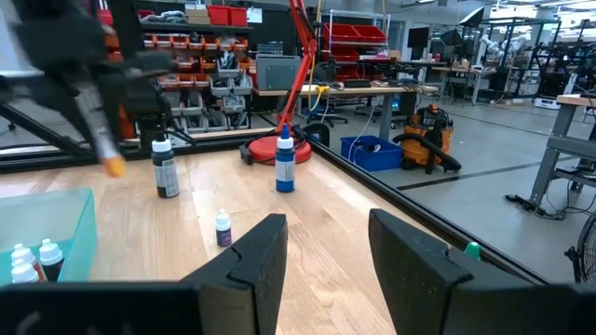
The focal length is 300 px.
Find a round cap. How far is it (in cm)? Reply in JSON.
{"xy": [21, 254], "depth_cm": 23.0}
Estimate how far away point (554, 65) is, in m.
4.649
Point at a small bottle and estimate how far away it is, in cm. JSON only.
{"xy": [286, 152], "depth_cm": 51.1}
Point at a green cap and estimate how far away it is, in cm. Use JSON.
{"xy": [475, 246], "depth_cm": 20.2}
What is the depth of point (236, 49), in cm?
220.8
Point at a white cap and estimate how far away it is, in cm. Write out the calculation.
Pixel: (50, 252)
Edges: (49, 239), (52, 264)
Span in the image = √((52 − 49)² + (264 − 239)²) = 25 px
Actual span ≈ 2.6 cm
Depth = focal length × actual span ÷ span in the image = 300 × 2.6 ÷ 25 = 31.2 cm
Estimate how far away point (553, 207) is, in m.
2.360
